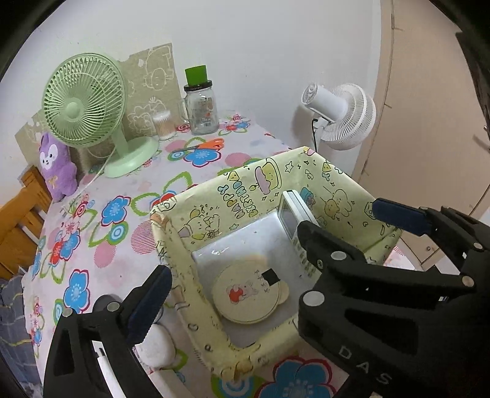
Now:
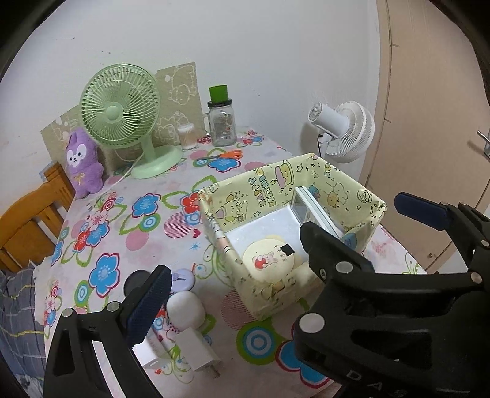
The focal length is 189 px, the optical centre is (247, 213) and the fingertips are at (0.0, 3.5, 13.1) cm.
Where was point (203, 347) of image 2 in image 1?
[171, 393]
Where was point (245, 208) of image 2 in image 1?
[217, 222]
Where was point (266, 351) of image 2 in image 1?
[245, 392]
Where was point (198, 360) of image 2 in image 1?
out of view
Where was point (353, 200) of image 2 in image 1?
[359, 214]
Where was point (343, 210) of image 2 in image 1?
[345, 223]
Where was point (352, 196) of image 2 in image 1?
[358, 209]
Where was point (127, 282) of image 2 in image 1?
[95, 306]
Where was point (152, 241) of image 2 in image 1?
[119, 257]
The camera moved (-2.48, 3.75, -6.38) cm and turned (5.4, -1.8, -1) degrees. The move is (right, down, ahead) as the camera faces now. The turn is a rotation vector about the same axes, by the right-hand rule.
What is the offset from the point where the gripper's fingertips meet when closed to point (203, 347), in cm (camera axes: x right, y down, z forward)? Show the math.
In image 1: (171, 393)
Lens distortion: too large to triangulate
Depth by eye ≈ 15.1 cm
Right of the camera ≈ -4.4 cm
Down from the camera ≈ 13.5 cm
From the fingertips = (right, down, depth) − fingertips = (-4.4, 13.5, 15.1) − (0.0, 3.5, 13.1) = (-4.4, 10.0, 2.0) cm
Would the fingertips close on that exact spot? no
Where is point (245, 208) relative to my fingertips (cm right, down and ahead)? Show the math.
In image 1: (217, 222)
Lens distortion: small
With the camera's turn undone = (217, 222) rotated by (-5.4, 1.8, 1) degrees = (223, 239)
Shift in y = 239 − 208 = 31 px
Pixels from centre = 239 − 213 = 26 px
Depth = (focal length × move down − pixels from centre × move ahead) ÷ shift = (189 × 3.75 − 26 × (-6.38)) ÷ 31 = (708.75 − (-165.88)) ÷ 31 = 874.63 ÷ 31 = 28.2 cm
Right of the camera ≈ -0.2 cm
Down from the camera ≈ -0.9 cm
From the fingertips = (right, down, depth) − fingertips = (-0.2, -0.9, 28.2) − (0.0, 3.5, 13.1) = (-0.2, -4.4, 15.1) cm
Would the fingertips close on that exact spot? no
